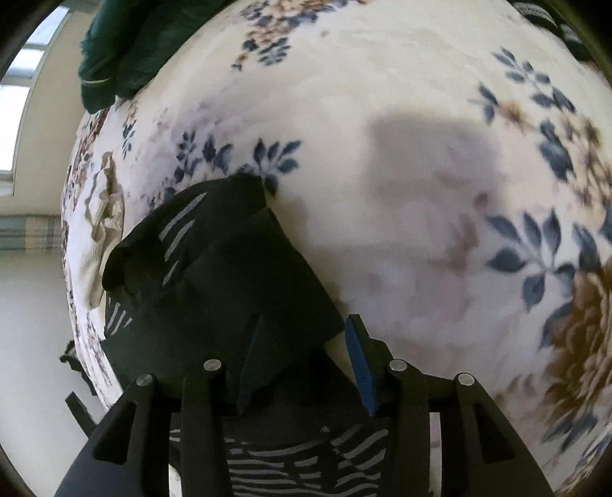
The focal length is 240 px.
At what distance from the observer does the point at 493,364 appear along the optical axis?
0.375 ft

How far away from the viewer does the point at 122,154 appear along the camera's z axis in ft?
1.069

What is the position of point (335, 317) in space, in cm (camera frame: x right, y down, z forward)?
(2.2, 4.2, 16.4)

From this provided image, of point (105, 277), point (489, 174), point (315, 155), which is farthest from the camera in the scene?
point (105, 277)

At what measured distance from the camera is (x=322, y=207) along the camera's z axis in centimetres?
17.1

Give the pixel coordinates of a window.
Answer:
(19,96)

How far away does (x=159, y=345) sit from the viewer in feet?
0.805

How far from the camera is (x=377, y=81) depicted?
146 millimetres

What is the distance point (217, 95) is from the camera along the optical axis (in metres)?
0.216

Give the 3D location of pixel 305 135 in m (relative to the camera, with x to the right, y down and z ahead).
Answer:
(0.001, -0.101, 0.175)

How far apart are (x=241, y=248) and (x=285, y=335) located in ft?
0.234

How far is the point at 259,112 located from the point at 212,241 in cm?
13.2

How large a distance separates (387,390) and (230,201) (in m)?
0.176

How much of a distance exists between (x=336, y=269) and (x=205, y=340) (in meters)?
0.147

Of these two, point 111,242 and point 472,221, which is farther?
point 111,242

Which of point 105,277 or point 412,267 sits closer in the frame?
point 412,267

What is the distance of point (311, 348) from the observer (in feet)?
0.525

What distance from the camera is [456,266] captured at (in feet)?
0.432
